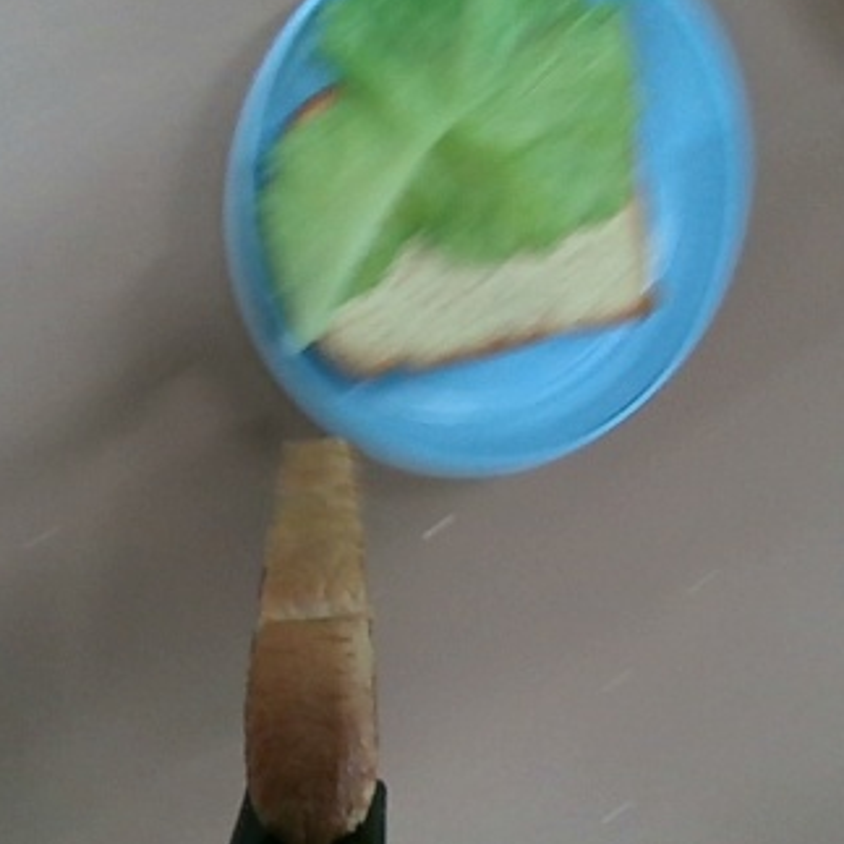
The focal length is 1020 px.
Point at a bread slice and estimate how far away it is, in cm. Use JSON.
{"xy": [312, 746], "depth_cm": 13.6}
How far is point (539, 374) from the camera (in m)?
0.40
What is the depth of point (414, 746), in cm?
44.9
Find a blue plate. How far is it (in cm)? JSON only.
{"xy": [510, 411], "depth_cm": 39.8}
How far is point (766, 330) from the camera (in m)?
0.44
